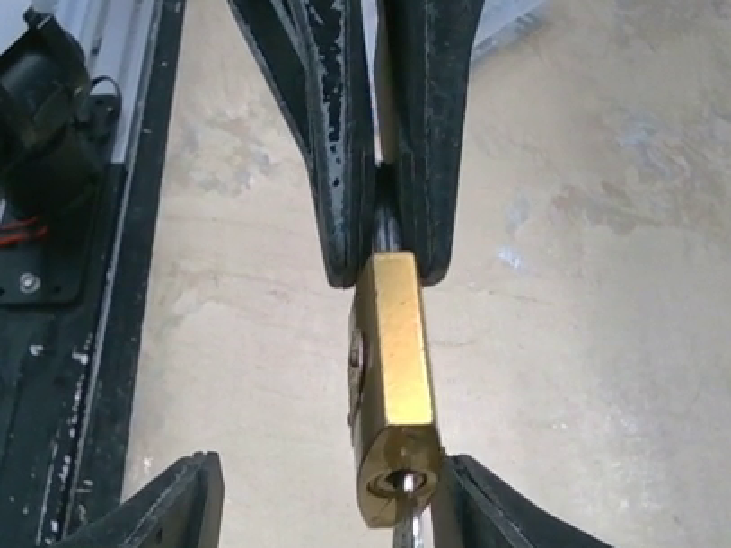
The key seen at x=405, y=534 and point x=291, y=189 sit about 48 centimetres from each other.
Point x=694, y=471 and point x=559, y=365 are 10 centimetres apart.
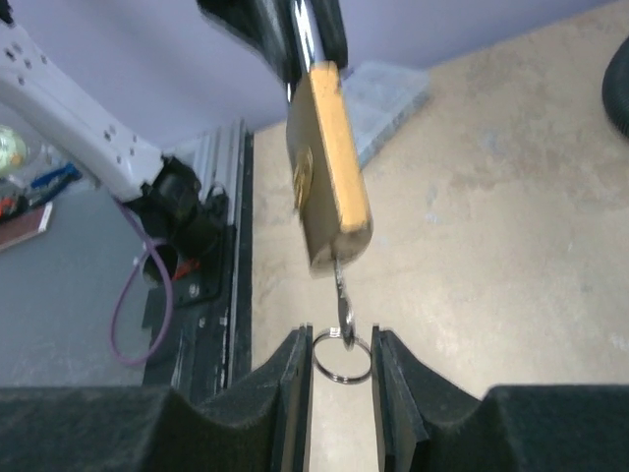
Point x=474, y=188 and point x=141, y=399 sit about 55 centimetres from each other.
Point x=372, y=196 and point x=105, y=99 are 53 centimetres apart.
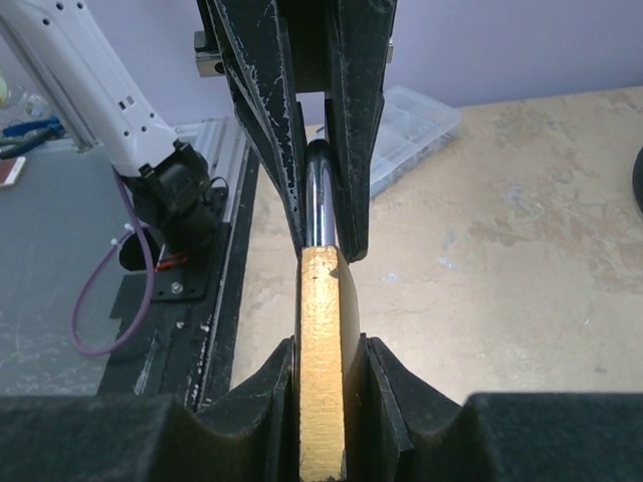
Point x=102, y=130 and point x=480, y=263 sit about 44 centimetres from each other.
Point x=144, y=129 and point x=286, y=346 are 41 centimetres apart.
